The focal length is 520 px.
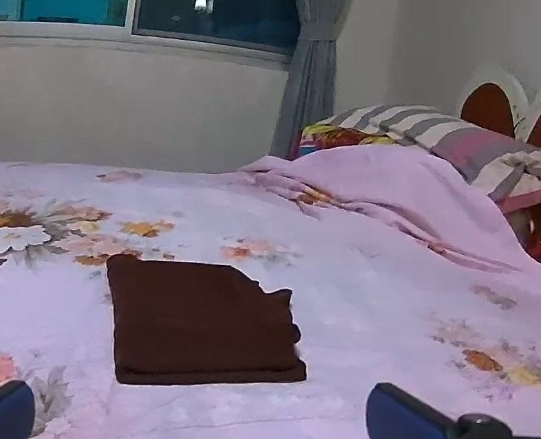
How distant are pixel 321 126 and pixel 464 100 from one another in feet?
1.952

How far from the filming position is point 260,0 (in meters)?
2.215

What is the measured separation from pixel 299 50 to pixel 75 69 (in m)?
0.980

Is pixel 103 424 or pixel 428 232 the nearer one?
pixel 103 424

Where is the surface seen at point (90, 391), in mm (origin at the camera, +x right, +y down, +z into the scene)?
(-169, 162, 441)

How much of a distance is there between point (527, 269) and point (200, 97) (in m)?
1.580

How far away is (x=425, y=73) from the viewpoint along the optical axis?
82.33 inches

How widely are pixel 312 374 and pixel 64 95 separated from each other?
1.861 metres

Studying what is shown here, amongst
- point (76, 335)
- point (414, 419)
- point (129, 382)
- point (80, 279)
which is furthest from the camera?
point (80, 279)

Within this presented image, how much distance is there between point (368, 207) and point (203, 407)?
2.604 ft

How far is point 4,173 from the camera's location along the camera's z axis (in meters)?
1.211

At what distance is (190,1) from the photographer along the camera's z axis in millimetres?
2129

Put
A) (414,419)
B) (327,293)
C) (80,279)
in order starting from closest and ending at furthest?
(414,419) < (80,279) < (327,293)

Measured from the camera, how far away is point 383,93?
7.927 ft

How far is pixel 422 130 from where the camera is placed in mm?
1313

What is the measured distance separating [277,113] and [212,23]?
512 millimetres

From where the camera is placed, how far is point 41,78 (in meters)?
1.958

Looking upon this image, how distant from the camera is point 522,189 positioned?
1187mm

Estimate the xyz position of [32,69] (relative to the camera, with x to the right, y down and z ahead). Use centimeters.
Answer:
(-98.8, -66.0, 193.5)

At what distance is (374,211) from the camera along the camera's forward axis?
115.6cm

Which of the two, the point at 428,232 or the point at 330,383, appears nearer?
the point at 330,383

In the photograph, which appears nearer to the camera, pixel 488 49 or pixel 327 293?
pixel 327 293

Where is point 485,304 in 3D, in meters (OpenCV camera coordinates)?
(0.400, 0.148, 0.871)
